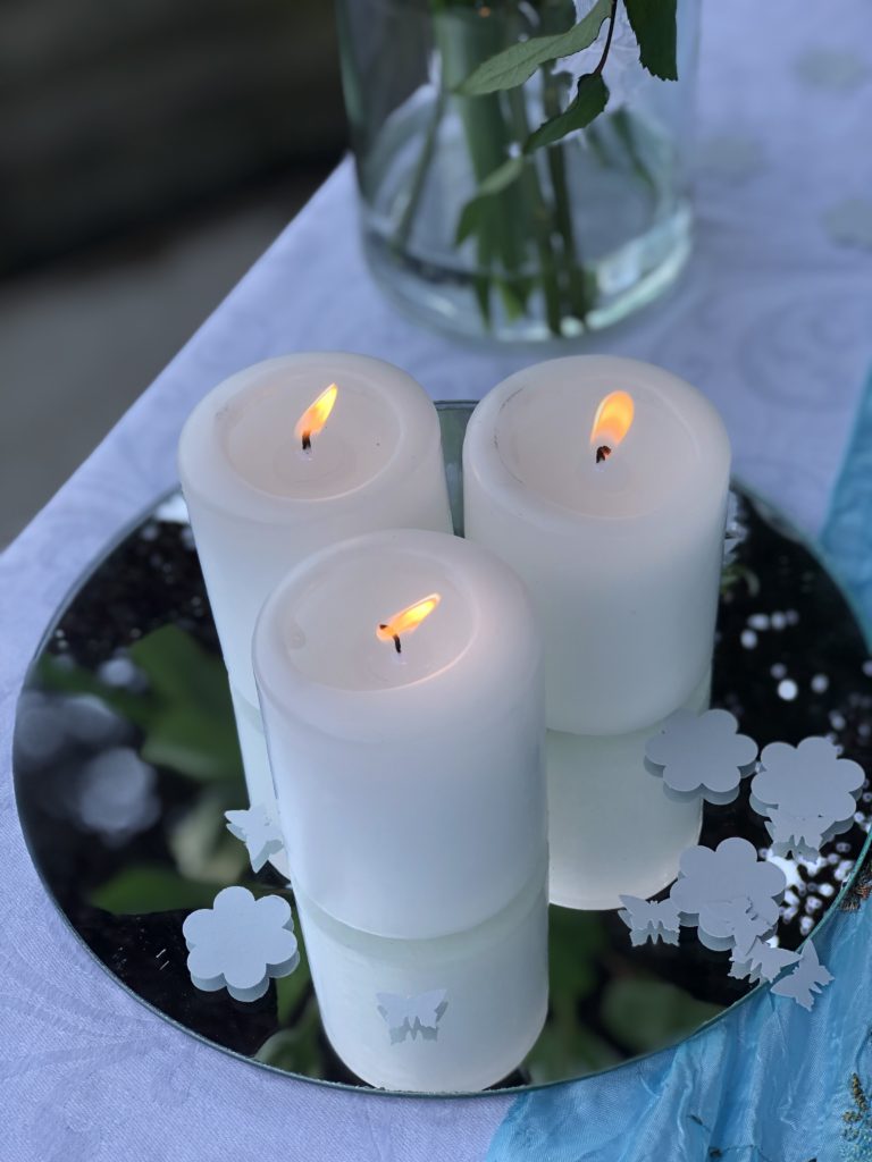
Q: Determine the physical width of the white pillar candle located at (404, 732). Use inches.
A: 2.6 in.
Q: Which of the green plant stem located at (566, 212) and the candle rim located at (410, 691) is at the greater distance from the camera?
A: The green plant stem.
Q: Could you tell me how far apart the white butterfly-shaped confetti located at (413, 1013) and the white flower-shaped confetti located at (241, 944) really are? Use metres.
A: 0.051 m.
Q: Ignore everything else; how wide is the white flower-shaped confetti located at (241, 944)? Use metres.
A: 0.029 m.
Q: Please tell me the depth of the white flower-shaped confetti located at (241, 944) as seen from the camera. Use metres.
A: 0.621 m.
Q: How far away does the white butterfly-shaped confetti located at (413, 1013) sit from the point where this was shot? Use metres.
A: 0.602 m.
